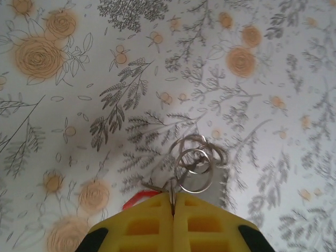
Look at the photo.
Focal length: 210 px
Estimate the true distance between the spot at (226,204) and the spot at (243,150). 6.2cm
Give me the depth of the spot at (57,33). 20.8cm
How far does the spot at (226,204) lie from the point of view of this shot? 22.3cm
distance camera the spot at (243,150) 23.7cm
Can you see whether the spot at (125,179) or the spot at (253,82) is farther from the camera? The spot at (253,82)
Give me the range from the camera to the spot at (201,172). 22.2cm
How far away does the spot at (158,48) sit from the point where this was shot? 23.1cm
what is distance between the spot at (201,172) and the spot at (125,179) 7.9cm
